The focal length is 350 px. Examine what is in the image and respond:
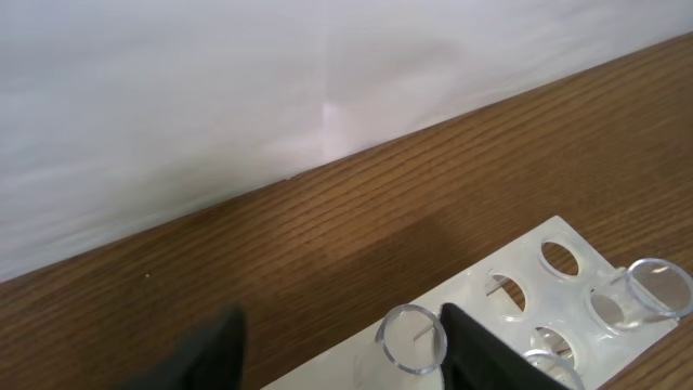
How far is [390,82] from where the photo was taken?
0.26 m

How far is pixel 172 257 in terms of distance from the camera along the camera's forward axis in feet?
0.79

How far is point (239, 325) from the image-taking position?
94 mm

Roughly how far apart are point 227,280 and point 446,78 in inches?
8.80

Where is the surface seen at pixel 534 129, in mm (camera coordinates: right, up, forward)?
(175, 60, 313)

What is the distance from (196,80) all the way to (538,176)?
0.26 meters

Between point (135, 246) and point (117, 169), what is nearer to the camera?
point (117, 169)

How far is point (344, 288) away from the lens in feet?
0.74

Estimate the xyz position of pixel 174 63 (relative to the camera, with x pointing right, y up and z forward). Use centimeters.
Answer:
(-8.4, 6.8, 17.8)

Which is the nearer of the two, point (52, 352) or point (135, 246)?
point (52, 352)

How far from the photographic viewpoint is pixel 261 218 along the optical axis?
25.8 centimetres

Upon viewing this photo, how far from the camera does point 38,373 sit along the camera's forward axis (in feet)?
0.66

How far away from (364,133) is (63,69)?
0.19 meters

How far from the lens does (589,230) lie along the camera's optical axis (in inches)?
9.94

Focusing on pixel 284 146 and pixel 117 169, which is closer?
pixel 117 169

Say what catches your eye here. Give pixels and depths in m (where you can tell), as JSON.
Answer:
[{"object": "white rack", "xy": [541, 287], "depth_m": 0.129}, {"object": "clear tube", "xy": [412, 338]}]

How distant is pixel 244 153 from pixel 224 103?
0.04 m

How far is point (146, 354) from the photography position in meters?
0.20
